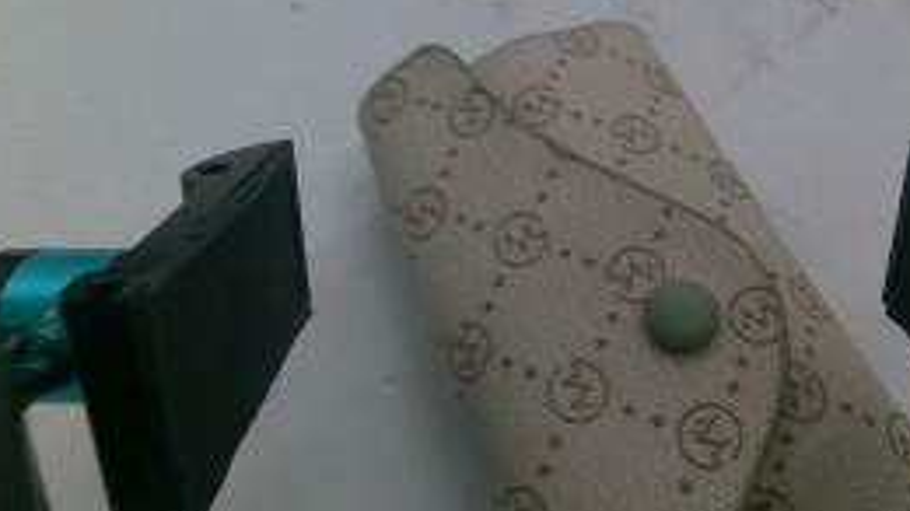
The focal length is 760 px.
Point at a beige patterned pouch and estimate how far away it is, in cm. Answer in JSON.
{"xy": [712, 467], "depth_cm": 9.2}
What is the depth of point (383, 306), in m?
0.14
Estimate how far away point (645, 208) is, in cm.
11.3
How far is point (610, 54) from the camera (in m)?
0.14
